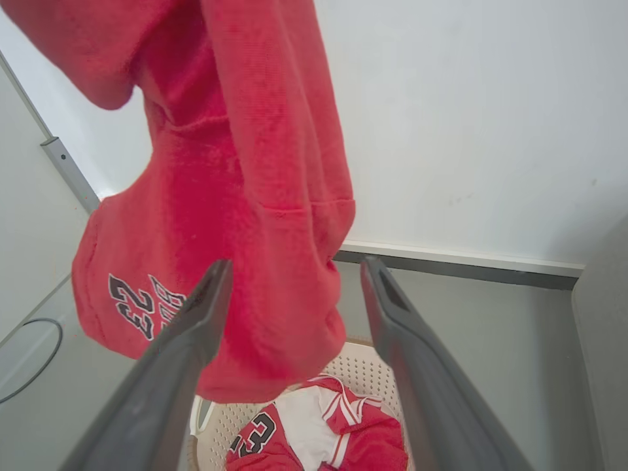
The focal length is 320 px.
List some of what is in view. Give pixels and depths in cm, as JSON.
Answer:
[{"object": "basket", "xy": [368, 363], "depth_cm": 48.4}]

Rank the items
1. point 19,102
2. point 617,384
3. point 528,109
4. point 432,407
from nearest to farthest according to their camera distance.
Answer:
point 432,407
point 617,384
point 528,109
point 19,102

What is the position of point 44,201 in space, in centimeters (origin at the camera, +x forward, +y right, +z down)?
(74.9, -64.6, -8.4)

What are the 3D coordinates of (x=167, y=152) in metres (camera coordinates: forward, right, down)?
(0.147, -0.067, -0.038)

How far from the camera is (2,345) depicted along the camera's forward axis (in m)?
0.673

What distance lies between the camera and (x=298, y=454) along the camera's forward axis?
46.1 cm

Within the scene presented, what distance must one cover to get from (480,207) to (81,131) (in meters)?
0.966

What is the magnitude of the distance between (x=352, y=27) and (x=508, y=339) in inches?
23.31

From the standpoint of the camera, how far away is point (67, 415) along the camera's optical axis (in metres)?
0.589

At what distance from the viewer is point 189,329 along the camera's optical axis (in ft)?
0.272

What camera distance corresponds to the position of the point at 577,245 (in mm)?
578

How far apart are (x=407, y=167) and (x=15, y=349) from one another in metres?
0.962

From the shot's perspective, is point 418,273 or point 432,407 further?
point 418,273

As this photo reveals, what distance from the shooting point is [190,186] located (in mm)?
148

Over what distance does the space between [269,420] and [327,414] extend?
94 millimetres

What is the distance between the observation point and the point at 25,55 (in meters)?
0.701

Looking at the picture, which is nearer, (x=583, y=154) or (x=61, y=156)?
(x=583, y=154)

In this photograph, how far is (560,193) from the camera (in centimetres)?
53.8
